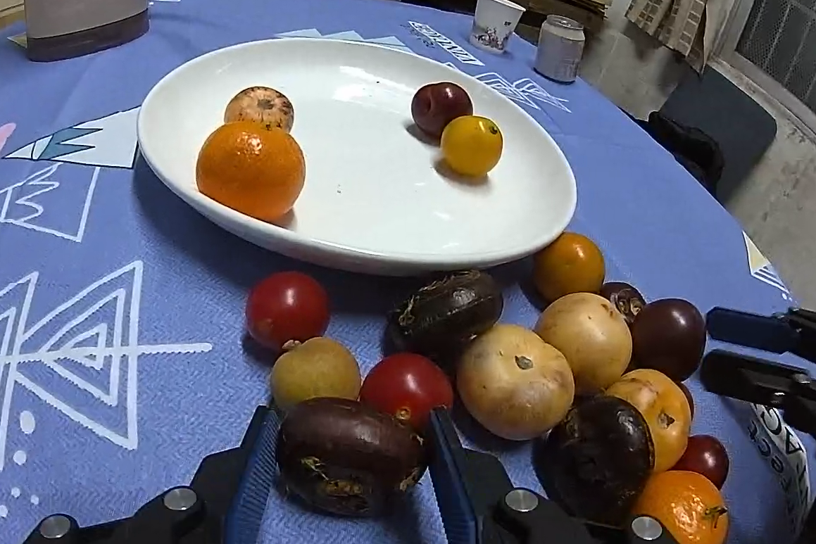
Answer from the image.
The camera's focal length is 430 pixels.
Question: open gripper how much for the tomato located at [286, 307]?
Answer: About 29 mm

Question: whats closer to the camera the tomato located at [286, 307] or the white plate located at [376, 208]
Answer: The tomato

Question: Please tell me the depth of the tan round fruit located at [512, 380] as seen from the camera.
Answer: About 138 mm

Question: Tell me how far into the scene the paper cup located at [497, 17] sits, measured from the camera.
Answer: About 483 mm

